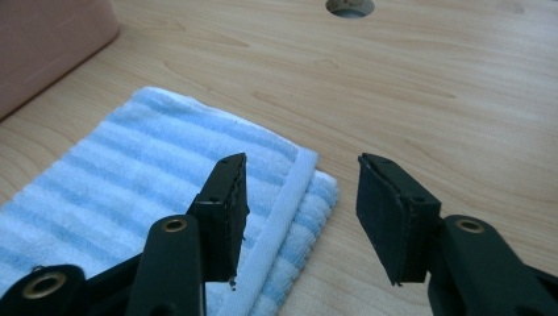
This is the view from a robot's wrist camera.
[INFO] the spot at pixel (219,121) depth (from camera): 182 mm
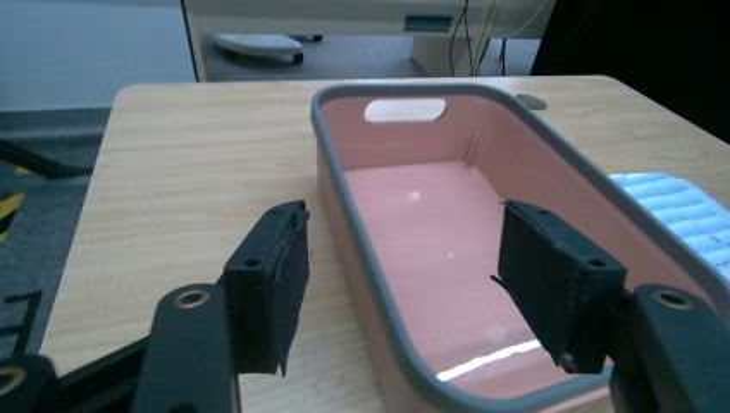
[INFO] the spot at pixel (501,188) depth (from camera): 366 mm
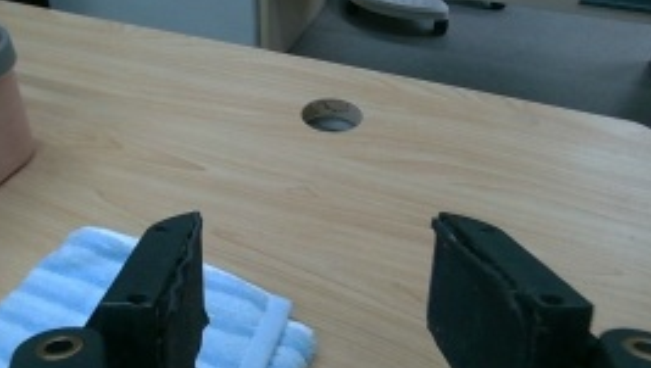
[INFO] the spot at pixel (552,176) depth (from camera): 392 mm
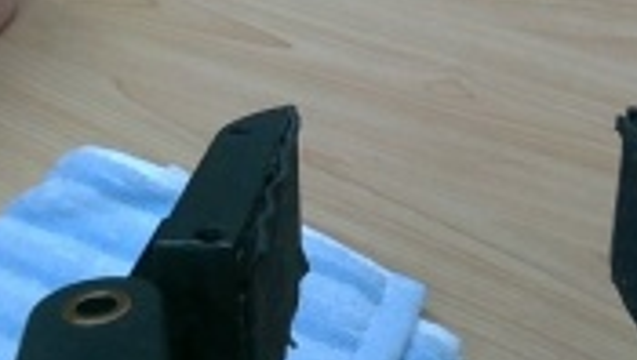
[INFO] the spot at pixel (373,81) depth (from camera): 327 mm
